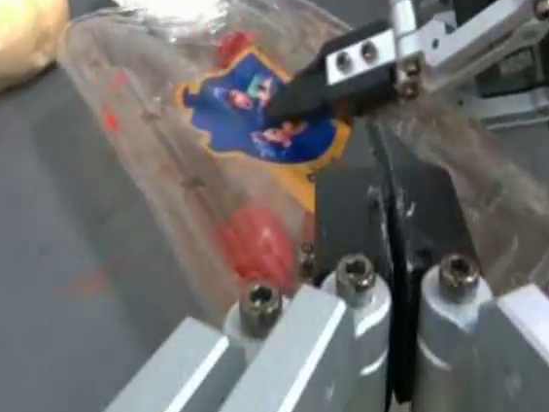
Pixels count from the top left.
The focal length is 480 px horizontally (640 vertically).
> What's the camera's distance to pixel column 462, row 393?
Depth: 3.6 in.
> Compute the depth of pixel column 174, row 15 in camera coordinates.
The camera is 9.8 in from pixel column 174, row 15.
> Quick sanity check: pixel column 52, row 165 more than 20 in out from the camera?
no
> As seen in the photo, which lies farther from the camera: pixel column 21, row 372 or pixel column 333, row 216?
Probably pixel column 21, row 372.
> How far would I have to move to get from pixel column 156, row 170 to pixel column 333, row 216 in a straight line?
Looks like 4.3 in.
